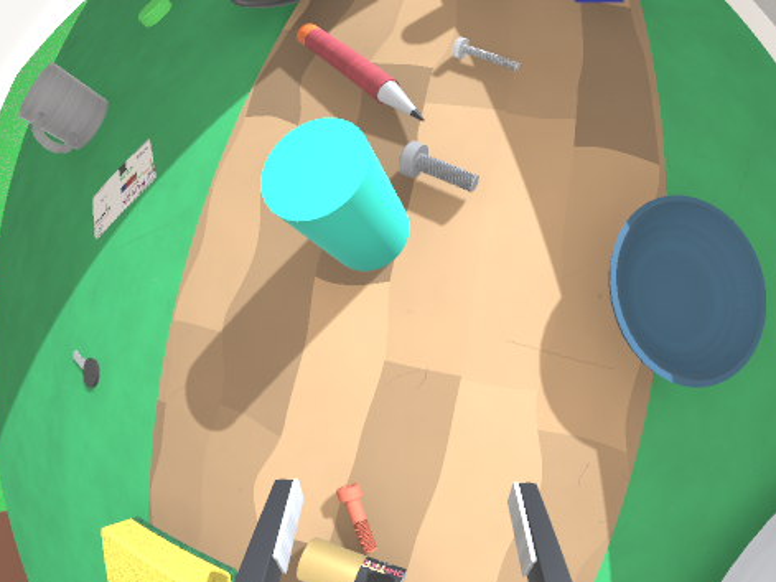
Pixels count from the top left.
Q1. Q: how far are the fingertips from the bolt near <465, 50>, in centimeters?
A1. 23.8cm

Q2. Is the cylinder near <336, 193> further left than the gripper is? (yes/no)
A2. yes

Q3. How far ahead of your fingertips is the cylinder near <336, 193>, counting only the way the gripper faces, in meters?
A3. 0.061m

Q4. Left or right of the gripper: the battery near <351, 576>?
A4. left

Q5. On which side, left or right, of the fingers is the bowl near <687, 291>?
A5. right

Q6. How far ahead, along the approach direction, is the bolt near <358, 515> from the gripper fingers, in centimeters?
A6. 3.5cm

